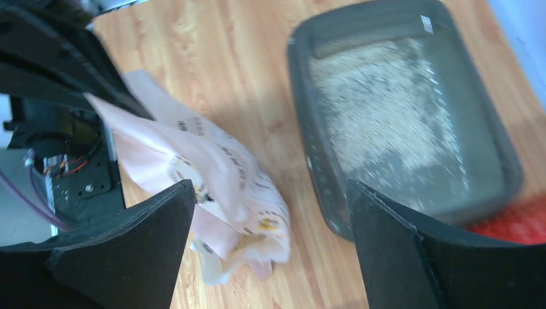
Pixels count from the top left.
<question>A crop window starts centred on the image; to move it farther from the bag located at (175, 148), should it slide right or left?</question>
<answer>right</answer>
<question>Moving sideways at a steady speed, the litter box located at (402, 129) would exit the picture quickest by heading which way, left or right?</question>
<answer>right</answer>
